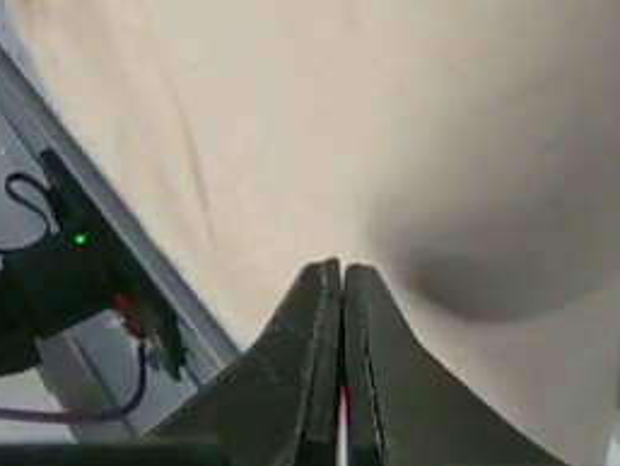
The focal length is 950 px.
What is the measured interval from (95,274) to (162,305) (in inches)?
3.01

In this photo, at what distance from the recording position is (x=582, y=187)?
135mm

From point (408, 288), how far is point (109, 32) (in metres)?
0.122

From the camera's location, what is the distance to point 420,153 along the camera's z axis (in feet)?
0.481

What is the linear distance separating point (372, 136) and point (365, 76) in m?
0.010

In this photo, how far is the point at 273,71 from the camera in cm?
18.0

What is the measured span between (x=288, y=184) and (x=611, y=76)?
0.260ft

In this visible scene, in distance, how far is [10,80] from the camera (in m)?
0.708

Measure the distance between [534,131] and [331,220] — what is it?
0.178ft

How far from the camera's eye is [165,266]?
0.566 meters

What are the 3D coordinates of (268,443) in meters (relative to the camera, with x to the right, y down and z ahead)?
(-0.003, 0.017, 0.080)

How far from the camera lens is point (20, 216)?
0.968 m

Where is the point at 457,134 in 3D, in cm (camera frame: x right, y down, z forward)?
(2.2, -1.5, 13.9)

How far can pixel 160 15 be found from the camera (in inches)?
8.63

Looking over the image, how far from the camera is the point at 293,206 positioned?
7.42 inches

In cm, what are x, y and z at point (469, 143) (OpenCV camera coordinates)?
(2.3, -1.3, 13.8)

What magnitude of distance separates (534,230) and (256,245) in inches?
3.20

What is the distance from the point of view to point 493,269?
14.8 centimetres
